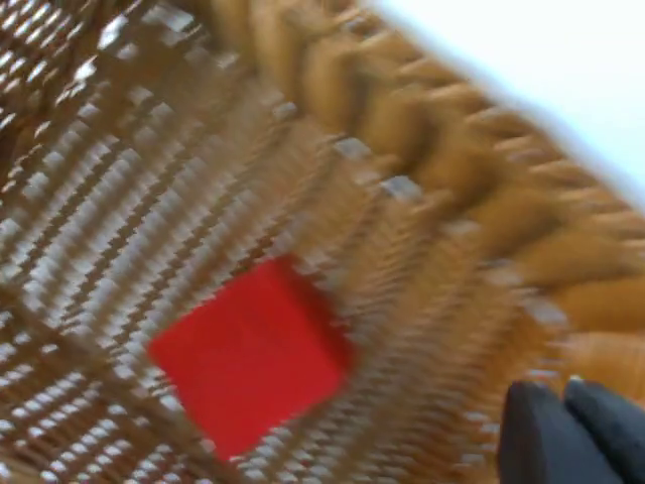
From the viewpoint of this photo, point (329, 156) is 33.3 centimeters away.
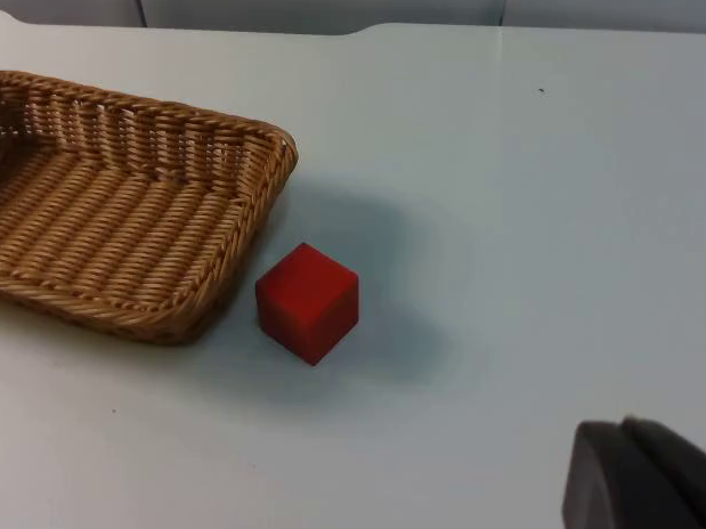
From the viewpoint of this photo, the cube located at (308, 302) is 43.1 centimeters away.
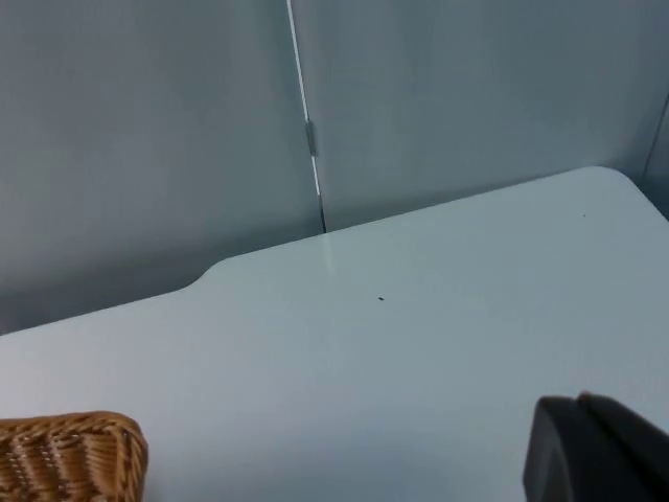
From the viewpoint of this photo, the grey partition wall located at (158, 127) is 61.6 centimeters away.
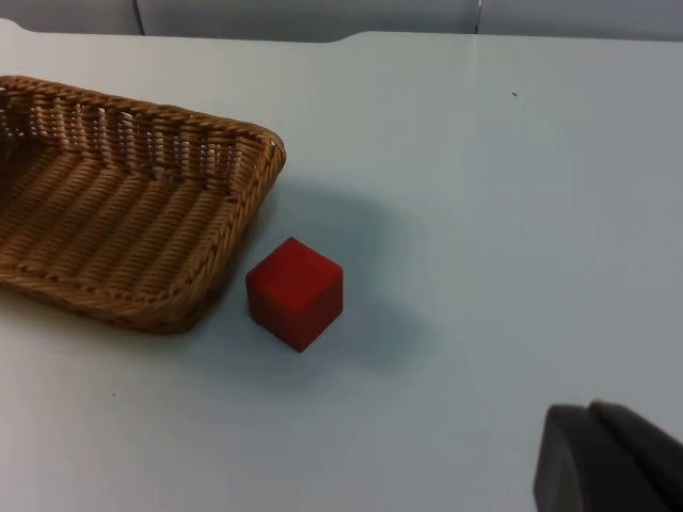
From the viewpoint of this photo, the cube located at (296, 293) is 43.1 centimeters away.
